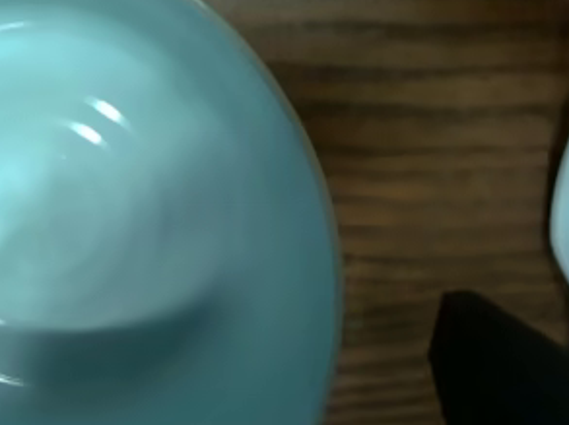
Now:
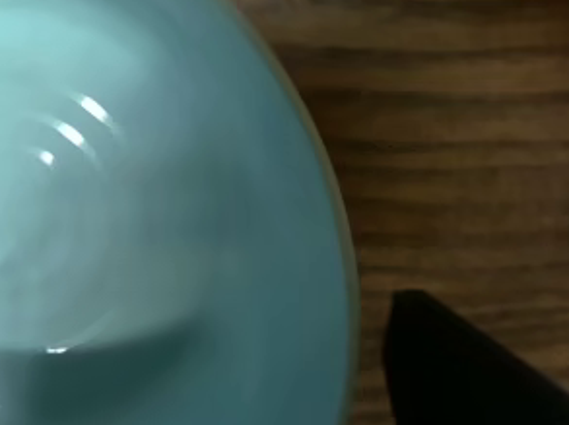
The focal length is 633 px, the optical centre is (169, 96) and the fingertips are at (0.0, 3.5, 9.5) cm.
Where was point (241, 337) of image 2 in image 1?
[244, 315]
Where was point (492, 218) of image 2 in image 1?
[465, 213]
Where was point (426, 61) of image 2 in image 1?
[407, 77]
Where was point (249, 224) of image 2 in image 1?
[252, 217]
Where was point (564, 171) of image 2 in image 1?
[528, 173]
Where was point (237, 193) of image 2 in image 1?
[238, 189]
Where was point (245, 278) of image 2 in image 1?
[248, 264]
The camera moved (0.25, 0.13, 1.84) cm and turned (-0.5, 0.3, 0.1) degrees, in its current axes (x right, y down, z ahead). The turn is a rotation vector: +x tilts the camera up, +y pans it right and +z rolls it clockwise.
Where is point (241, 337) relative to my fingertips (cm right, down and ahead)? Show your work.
Match in image 1: (244, 315)
Lens distortion: small
Without the rotation = (244, 315) rotated by (0.5, -0.3, -0.1) degrees = (241, 309)
Shift in y = 309 - 337 = -28 px
Pixels from centre = 309 - 96 = 213 px
Depth = (focal length × move down - pixels from centre × move ahead) / shift = (633 × 0.13 - 213 × 1.84) / (-28) = (82.29 - 391.92) / (-28) = -309.63 / (-28) = 11.1 cm
Right of the camera = (x - centre x) × depth / focal length = (241 - 169) × 11.1 / 633 = 1.3 cm
Down from the camera = (y - centre y) × depth / focal length = (337 - 96) × 11.1 / 633 = 4.2 cm
Offset = (right, down, depth) - fingertips = (1.3, 4.2, 11.1) - (0.0, 3.5, 9.5) = (1.3, 0.7, 1.6) cm
Would the fingertips close on that exact spot? maybe
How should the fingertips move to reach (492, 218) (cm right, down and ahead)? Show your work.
Match in image 1: (465, 213)
Lens distortion: small
Without the rotation = (465, 213) rotated by (0.5, -0.3, -0.1) degrees = (461, 207)
Shift in x = 461 - 492 = -31 px
Pixels from centre = 461 - 169 = 292 px
Depth = (focal length × move right - pixels from centre × move ahead) / shift = (633 × 0.25 - 292 × 1.84) / (-31) = (158.25 - 537.28) / (-31) = -379.03 / (-31) = 12.2 cm
Right of the camera = (x - centre x) × depth / focal length = (492 - 169) × 12.2 / 633 = 6.2 cm
Down from the camera = (y - centre y) × depth / focal length = (218 - 96) × 12.2 / 633 = 2.4 cm
Offset = (right, down, depth) - fingertips = (6.2, 2.4, 12.2) - (0.0, 3.5, 9.5) = (6.2, -1.1, 2.7) cm
Would the fingertips close on that exact spot? no
